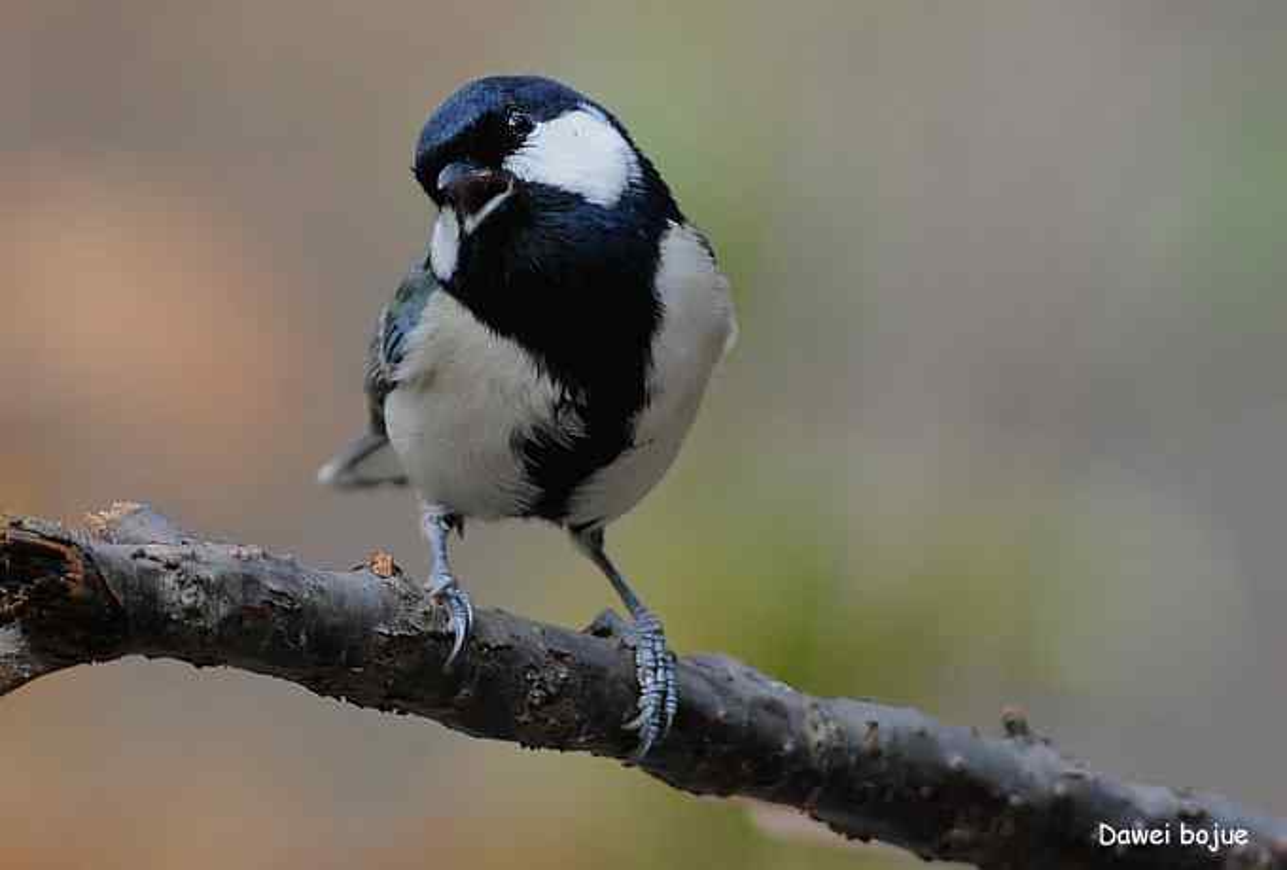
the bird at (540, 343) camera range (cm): 30.0
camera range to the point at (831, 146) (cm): 39.6
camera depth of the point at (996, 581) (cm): 34.9
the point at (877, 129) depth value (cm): 41.0
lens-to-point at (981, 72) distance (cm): 43.0
